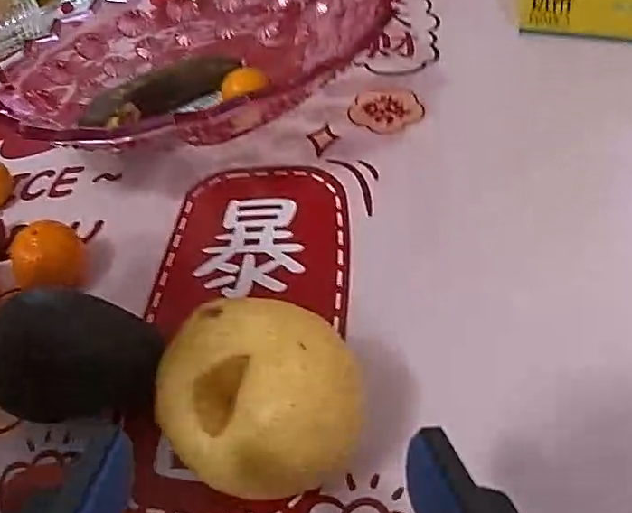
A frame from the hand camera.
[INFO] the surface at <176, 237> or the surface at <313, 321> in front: surface at <313, 321>
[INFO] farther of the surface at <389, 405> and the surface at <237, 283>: surface at <237, 283>
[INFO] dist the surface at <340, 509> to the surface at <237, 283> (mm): 120
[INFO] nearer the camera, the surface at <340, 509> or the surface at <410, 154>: surface at <340, 509>
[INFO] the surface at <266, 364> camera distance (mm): 161
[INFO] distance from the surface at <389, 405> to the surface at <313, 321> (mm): 58
